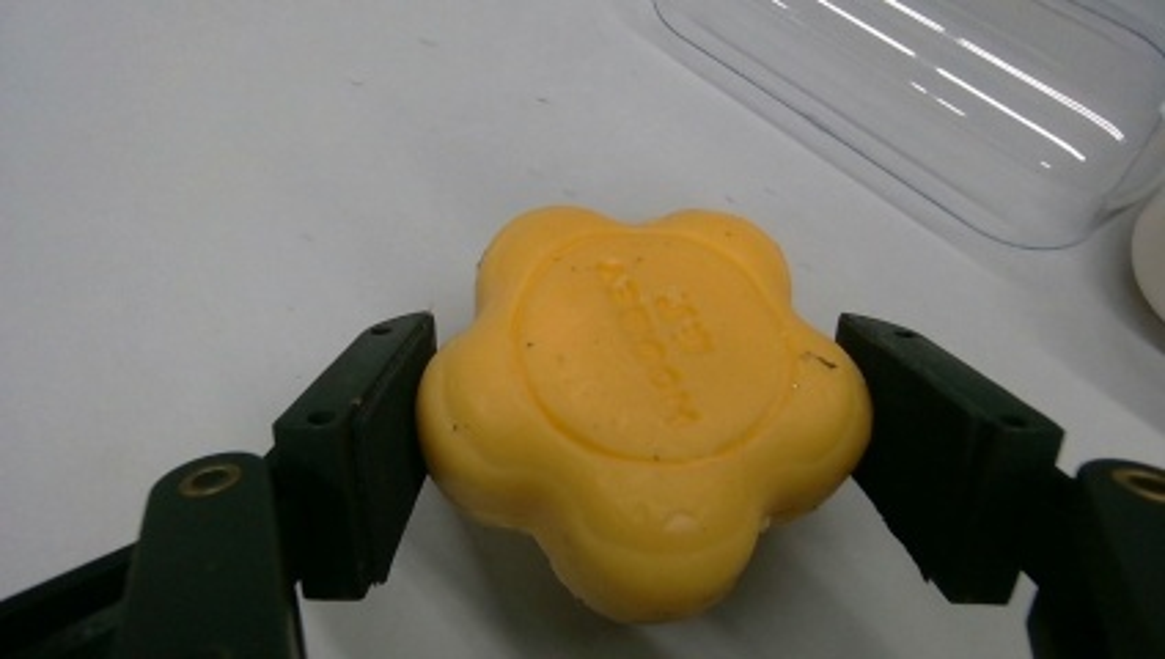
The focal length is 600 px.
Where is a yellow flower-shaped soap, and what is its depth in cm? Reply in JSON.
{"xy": [644, 410], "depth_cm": 6.8}
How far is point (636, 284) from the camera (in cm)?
7.6
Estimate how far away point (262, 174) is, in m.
0.137
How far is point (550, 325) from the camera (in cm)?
7.3
